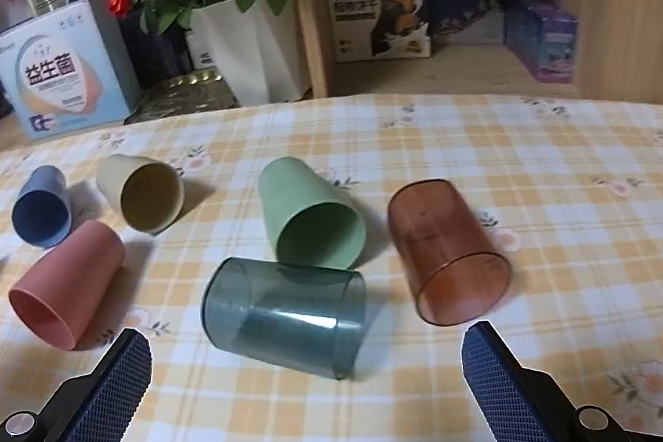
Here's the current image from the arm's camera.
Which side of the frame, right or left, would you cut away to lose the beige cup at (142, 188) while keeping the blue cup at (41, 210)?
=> Right
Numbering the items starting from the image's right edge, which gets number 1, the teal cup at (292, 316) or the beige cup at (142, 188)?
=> The teal cup
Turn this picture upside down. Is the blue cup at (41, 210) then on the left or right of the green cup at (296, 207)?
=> Right
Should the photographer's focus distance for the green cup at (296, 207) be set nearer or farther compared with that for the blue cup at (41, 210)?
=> Nearer
